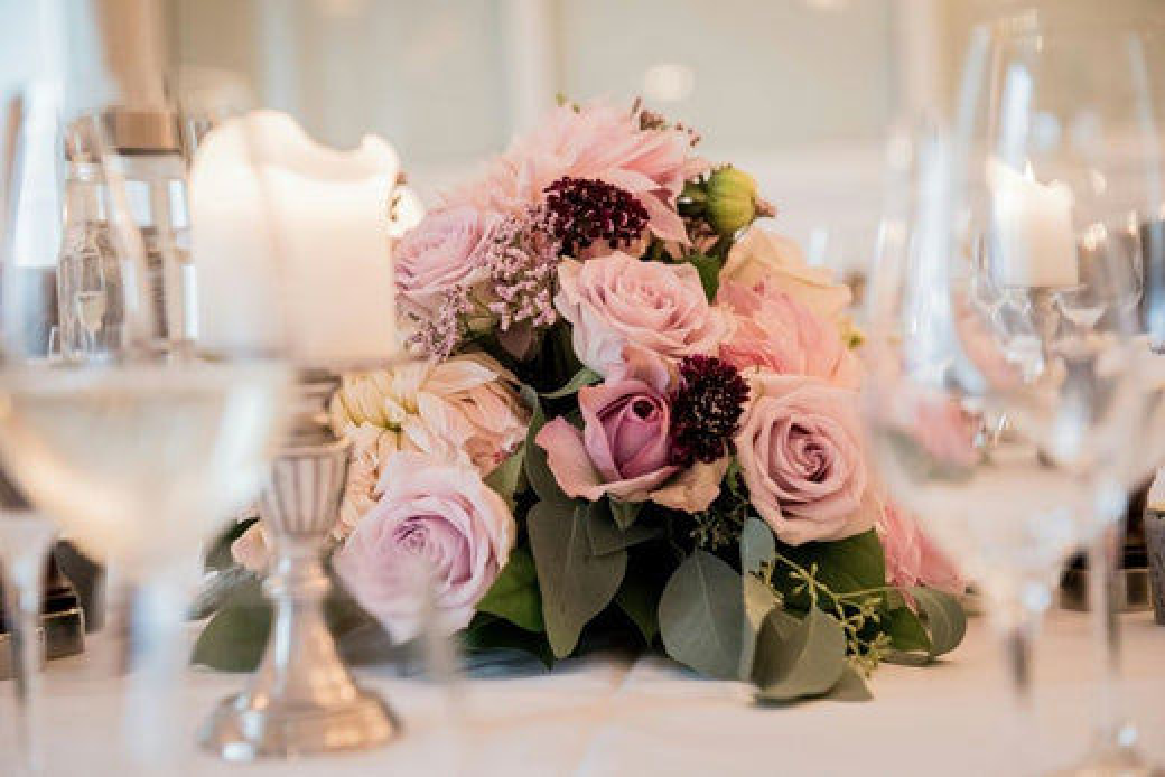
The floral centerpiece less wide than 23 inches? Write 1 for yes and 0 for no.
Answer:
1
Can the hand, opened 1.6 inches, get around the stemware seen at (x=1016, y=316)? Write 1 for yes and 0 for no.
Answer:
0
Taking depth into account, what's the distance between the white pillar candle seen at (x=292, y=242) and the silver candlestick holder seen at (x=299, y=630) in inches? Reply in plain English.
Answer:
A straight line from the white pillar candle seen at (x=292, y=242) to the silver candlestick holder seen at (x=299, y=630) would be 7.8 inches long.
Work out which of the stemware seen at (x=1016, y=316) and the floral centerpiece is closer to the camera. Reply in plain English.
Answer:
The stemware seen at (x=1016, y=316) and the floral centerpiece differ in depth, and the closer of them is the stemware.
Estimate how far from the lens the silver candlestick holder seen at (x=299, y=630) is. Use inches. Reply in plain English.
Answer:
Seen from the camera, the silver candlestick holder seen at (x=299, y=630) lies at a depth of 25.0 inches.
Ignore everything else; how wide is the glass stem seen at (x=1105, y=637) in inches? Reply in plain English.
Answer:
The width across the glass stem seen at (x=1105, y=637) works out to 0.3 inches.
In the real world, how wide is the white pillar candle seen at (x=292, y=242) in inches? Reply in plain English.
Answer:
The real-world width of the white pillar candle seen at (x=292, y=242) is close to 2.7 inches.
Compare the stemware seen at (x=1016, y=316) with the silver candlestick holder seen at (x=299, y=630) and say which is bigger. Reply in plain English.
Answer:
Looking at the stemware seen at (x=1016, y=316) and the silver candlestick holder seen at (x=299, y=630), the one that is larger in reality is the stemware.
